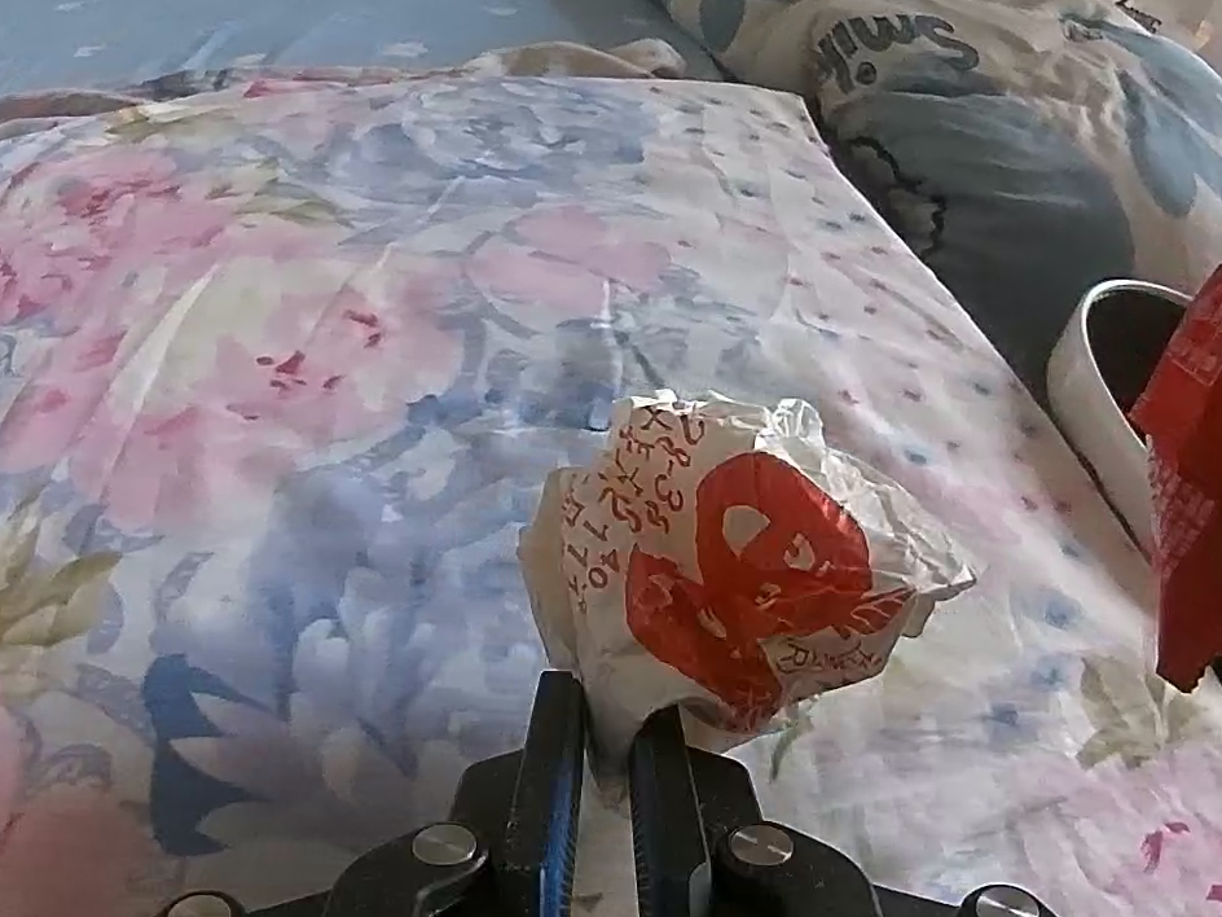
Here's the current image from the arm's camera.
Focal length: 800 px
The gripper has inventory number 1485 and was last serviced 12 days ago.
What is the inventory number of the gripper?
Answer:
The inventory number of the gripper is 1485.
How far from the crumpled white plastic bag at (738, 574) is the flowered quilt at (117, 418)? Give it in millimeters. Leave out the unit.
Answer:
195
Any idea how wide the crumpled white plastic bag at (738, 574) is? Give it in millimeters. Leave out the unit.
Answer:
57
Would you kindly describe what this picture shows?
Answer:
A black gripper holds a crumpled white plastic bag with red printing above floral fabric, with a white container and a red item at the right and a fabric item bearing dark lettering behind.
How far away from the viewer does the crumpled white plastic bag at (738, 574) sit? Give it in millimeters. Leave out the unit.
Answer:
105
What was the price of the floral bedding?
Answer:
The photo cannot show its price.
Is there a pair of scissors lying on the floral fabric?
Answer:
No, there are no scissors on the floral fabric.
